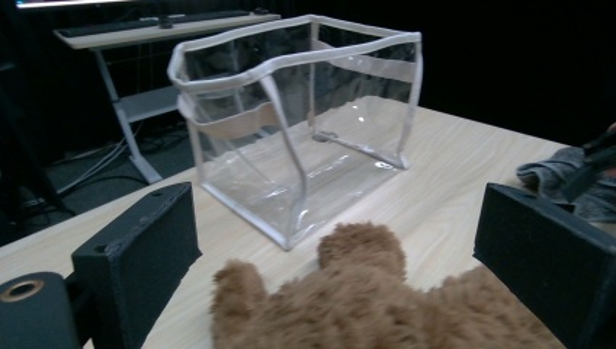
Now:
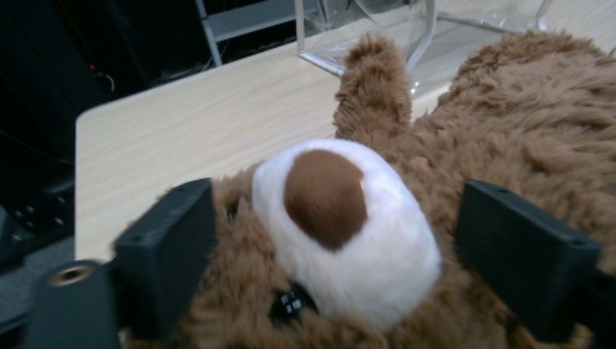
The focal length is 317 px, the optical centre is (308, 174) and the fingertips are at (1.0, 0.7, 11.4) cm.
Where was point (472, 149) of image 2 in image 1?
out of view
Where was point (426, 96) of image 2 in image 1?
[312, 236]
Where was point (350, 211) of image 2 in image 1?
out of view
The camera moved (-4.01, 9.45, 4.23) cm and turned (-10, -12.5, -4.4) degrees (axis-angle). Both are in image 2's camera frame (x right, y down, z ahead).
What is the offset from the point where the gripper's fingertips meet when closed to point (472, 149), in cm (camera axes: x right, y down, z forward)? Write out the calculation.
Match in image 1: out of view, so can't triangulate
Depth by eye ≈ 12.8 cm
Right of the camera = (x − centre x) × depth / focal length = (472 − 308) × 12.8 / 317 = 6.6 cm
Down from the camera = (y − centre y) × depth / focal length = (149 − 174) × 12.8 / 317 = -1.0 cm
From the fingertips = (right, down, depth) − fingertips = (6.6, -1.0, 12.8) − (1.0, 0.7, 11.4) = (5.6, -1.7, 1.4) cm
Between the fingers? no
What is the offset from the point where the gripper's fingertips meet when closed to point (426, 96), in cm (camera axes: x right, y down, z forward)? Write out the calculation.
Match in image 1: (312, 236)
Lens distortion: small
With the camera's turn undone = (312, 236) rotated by (10, 12.5, 4.4) degrees = (379, 183)
Parallax in y = 183 − 96 = 87 px
Pixels from centre = 183 − 174 = 9 px
Depth = (focal length × move down − pixels from centre × move ahead) / parallax = (317 × 9.45 − 9 × 4.23) / 87 = (2995.65 − 38.07) / 87 = 2957.58 / 87 = 34.0 cm
Right of the camera = (x − centre x) × depth / focal length = (426 − 308) × 34.0 / 317 = 12.7 cm
Down from the camera = (y − centre y) × depth / focal length = (96 − 174) × 34.0 / 317 = -8.4 cm
From the fingertips = (right, down, depth) − fingertips = (12.7, -8.4, 34.0) − (1.0, 0.7, 11.4) = (11.7, -9.1, 22.6) cm
Between the fingers? no
